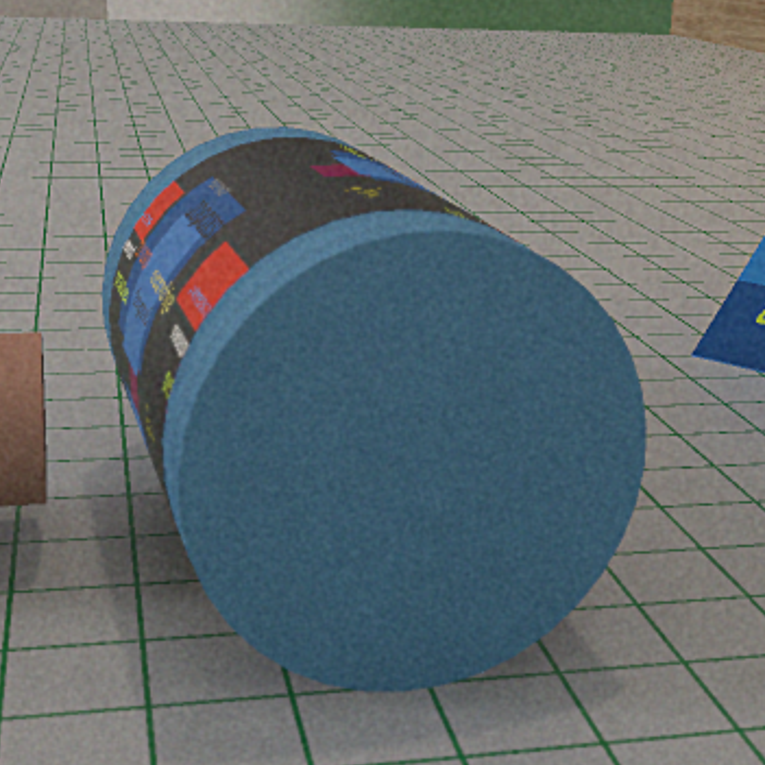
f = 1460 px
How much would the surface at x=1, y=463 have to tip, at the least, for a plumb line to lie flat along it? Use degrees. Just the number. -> 10
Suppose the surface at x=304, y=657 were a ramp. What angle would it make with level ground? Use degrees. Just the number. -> 90
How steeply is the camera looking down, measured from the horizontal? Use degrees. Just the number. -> 17
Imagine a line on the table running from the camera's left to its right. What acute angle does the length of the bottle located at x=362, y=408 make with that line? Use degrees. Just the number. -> 74
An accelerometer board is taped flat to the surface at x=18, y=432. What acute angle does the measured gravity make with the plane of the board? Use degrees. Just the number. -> 10
